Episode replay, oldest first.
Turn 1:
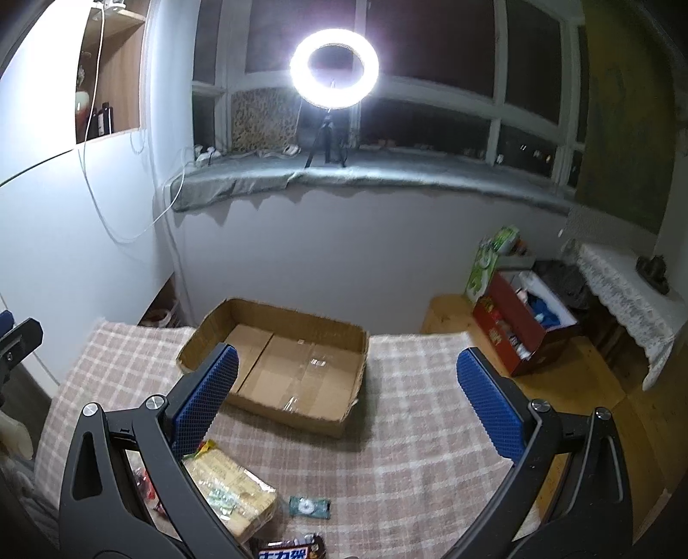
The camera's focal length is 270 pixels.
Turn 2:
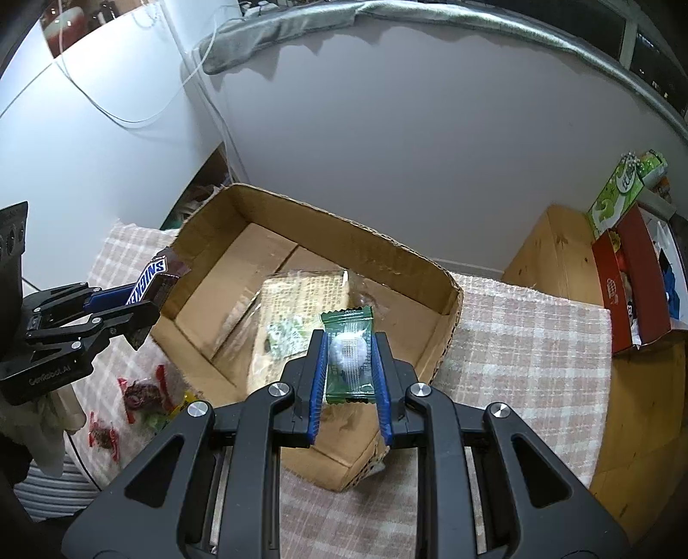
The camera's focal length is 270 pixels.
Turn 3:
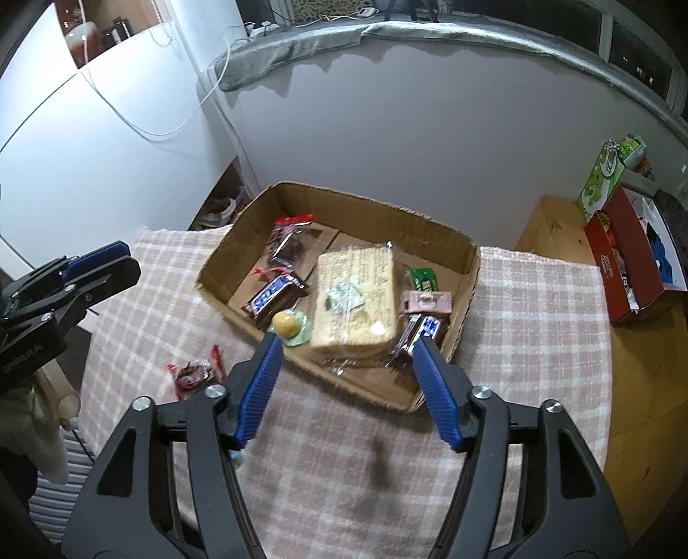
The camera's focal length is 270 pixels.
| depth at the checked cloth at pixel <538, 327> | 22.6 cm |
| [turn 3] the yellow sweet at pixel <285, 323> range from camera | 26.0 cm |
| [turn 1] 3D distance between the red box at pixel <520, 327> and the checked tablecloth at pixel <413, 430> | 53.7 cm |
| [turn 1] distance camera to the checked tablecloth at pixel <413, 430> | 30.9 cm |
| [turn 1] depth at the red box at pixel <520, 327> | 64.0 cm |
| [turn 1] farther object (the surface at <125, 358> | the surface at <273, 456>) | the surface at <125, 358> |
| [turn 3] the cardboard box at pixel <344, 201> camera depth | 28.7 cm |
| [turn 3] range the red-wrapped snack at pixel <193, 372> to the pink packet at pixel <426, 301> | 25.7 cm |
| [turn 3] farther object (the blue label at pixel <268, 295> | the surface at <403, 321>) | the blue label at pixel <268, 295> |
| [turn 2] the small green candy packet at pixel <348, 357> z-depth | 11.8 cm |
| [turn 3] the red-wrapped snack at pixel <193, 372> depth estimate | 23.9 cm |
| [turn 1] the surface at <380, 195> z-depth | 74.0 cm |
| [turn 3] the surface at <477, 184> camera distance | 65.8 cm |
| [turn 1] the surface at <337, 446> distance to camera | 28.9 cm |
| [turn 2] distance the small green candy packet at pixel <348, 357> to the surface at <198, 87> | 74.2 cm |
